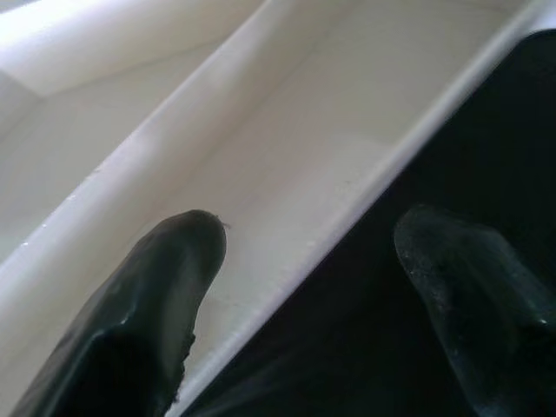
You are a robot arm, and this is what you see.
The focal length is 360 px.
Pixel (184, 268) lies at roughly 71 millimetres from the camera.
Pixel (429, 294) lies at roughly 81 millimetres from the camera.
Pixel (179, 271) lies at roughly 69 millimetres from the camera.
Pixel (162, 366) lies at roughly 62 millimetres from the camera.
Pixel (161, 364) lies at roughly 61 millimetres from the camera.
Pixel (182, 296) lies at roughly 68 millimetres from the camera.
